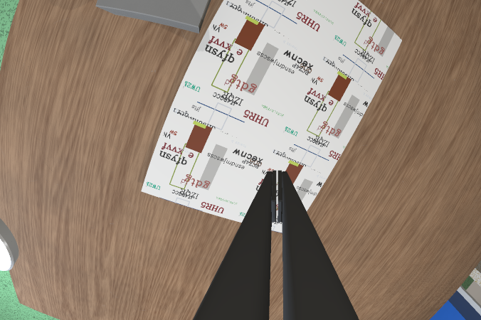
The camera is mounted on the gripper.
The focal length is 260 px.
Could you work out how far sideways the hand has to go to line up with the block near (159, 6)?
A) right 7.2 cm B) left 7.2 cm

B

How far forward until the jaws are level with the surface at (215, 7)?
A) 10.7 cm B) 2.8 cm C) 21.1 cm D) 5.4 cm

A

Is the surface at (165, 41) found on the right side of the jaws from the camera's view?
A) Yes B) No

B

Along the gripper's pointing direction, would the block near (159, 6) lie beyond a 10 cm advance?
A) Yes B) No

B

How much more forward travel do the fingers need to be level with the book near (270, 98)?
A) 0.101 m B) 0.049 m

A

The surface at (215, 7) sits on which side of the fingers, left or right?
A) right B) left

B

